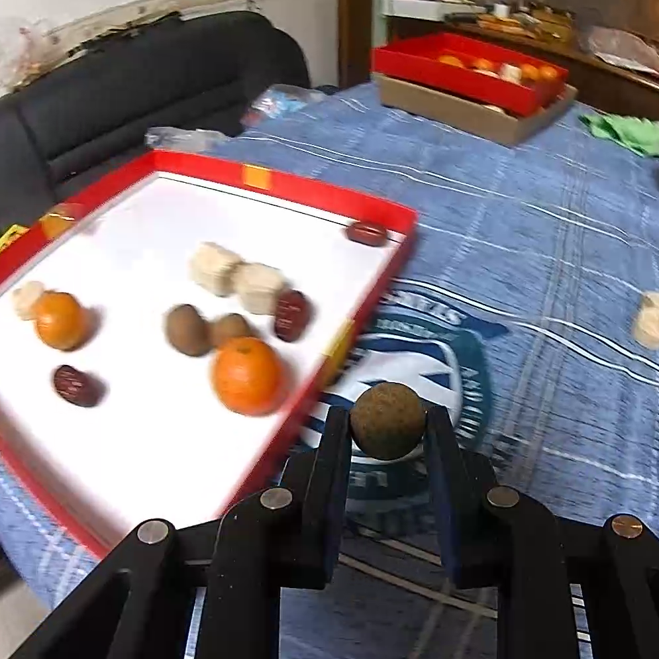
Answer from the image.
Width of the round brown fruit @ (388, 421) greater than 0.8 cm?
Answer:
yep
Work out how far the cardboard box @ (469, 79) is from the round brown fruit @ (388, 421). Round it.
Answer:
That's roughly 47 cm.
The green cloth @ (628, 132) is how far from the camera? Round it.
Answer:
Depth: 48 cm.
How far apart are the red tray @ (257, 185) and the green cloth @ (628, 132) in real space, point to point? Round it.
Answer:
I'd say 53 cm.
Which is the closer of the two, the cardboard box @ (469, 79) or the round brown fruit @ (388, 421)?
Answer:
The round brown fruit is in front.
